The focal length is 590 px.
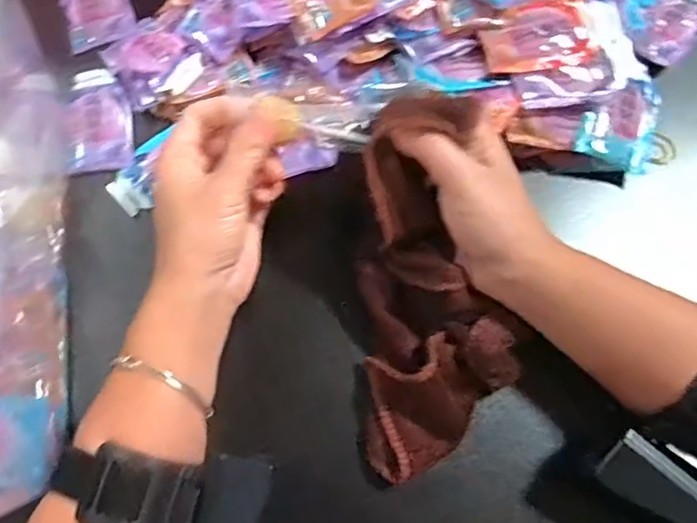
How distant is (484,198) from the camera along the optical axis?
0.303m

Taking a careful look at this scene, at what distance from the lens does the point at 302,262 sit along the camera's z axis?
382mm

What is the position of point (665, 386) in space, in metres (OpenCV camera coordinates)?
(0.151, 0.060, 0.305)

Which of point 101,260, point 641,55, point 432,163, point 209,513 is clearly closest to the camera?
point 209,513

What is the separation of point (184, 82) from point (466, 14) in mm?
182

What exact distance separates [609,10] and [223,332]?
0.309 meters

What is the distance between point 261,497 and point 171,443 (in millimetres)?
49

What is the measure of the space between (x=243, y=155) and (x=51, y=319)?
144 mm

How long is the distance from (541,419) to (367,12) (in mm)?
264

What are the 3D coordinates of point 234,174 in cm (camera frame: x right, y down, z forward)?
(-5.9, -4.6, 30.2)

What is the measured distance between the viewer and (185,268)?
29.5cm

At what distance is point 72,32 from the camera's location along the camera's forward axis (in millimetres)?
405

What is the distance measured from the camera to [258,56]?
400 mm

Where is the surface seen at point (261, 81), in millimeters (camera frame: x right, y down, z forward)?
(-60, -123, 397)

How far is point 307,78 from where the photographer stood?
0.386 meters

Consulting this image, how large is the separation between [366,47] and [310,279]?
0.504 feet

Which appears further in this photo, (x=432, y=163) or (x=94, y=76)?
(x=94, y=76)

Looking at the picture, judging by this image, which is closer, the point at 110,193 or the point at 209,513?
the point at 209,513

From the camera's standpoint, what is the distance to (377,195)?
1.016 ft

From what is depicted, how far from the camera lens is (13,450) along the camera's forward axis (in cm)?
29.6

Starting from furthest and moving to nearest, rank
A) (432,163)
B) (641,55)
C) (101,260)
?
(641,55)
(101,260)
(432,163)

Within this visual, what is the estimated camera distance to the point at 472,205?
0.993ft
